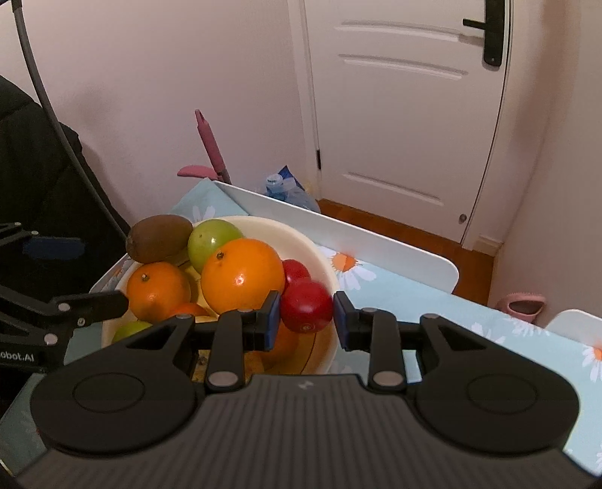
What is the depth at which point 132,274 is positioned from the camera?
8.00 inches

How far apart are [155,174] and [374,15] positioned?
0.894 m

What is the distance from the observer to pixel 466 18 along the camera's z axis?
58.0 centimetres

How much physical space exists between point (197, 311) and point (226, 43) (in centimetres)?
85.9

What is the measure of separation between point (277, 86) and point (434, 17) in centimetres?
65.1

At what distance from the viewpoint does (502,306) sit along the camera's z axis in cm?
48.3

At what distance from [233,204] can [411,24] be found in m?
0.894

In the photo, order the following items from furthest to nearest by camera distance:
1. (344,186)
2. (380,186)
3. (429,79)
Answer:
(344,186) → (380,186) → (429,79)

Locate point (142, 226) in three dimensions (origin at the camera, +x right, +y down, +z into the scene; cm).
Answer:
(-13.2, -0.4, 20.2)

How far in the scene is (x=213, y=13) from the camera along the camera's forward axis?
62.1cm

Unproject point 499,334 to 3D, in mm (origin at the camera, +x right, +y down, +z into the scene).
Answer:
(159, 85, 177)

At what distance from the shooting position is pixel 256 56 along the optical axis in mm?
849

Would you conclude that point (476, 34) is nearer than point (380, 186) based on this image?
Yes

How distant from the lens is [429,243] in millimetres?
1231

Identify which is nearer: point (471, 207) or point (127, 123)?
point (127, 123)

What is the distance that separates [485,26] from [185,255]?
98.0 cm

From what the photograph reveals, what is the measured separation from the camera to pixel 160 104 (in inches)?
24.74

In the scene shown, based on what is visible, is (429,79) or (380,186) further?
(380,186)

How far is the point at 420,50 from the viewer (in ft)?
2.465

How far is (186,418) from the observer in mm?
42

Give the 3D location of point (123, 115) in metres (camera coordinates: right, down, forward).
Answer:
(-0.451, -0.288, 0.547)

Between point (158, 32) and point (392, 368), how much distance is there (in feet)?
2.696

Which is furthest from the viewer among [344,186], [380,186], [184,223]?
[344,186]
